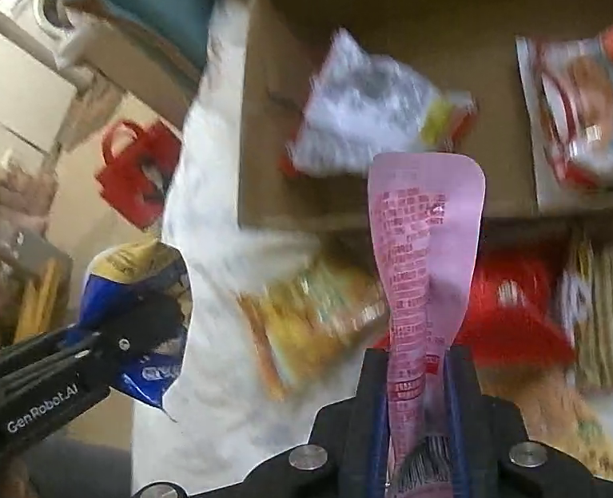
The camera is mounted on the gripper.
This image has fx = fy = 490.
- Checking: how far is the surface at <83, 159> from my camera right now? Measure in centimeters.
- Approx. 220.9 centimeters.
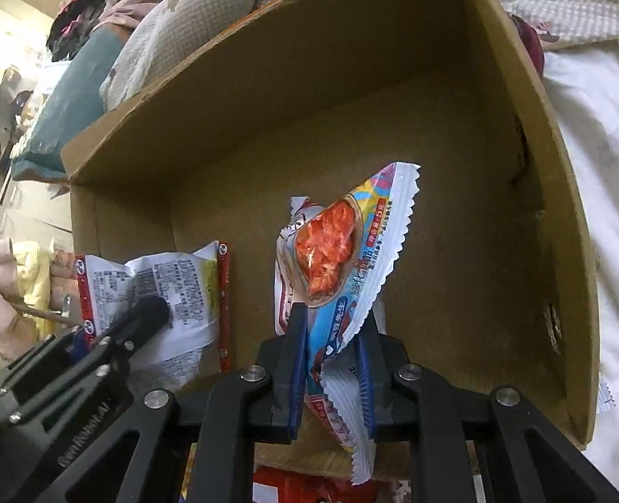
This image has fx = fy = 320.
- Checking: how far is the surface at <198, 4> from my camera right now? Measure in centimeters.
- Approx. 27.0 centimeters.
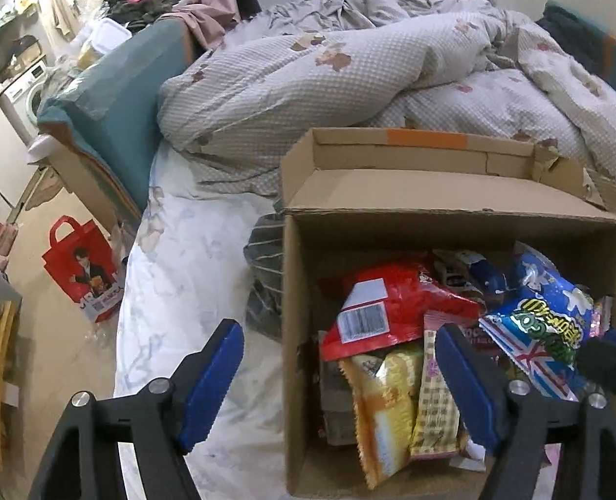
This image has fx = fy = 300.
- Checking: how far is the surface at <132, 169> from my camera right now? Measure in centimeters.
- Approx. 41.1 centimeters.
